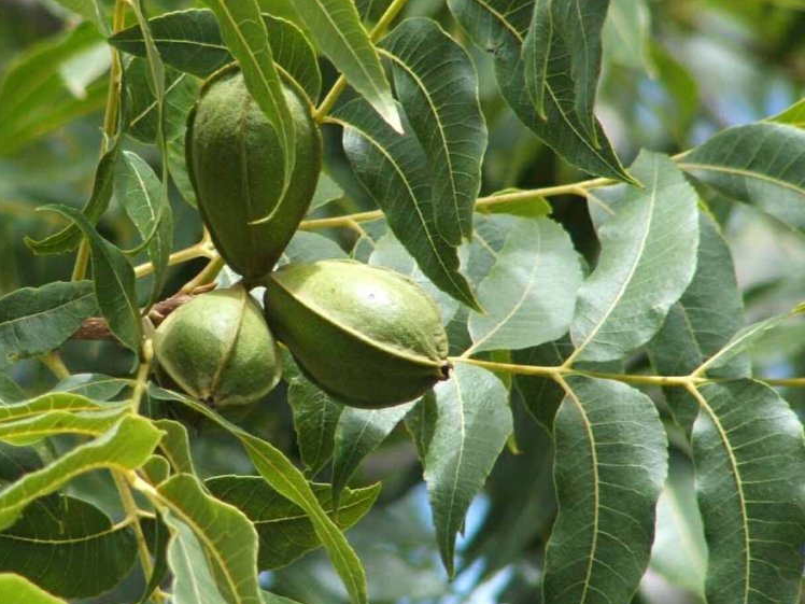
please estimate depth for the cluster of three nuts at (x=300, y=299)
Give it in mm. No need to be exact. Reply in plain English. Around 509mm.
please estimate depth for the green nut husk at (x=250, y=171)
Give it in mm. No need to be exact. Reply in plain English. Around 507mm.
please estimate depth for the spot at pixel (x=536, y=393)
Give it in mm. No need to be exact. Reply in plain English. Around 560mm.
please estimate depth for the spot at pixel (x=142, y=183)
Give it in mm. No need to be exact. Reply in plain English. Around 540mm.
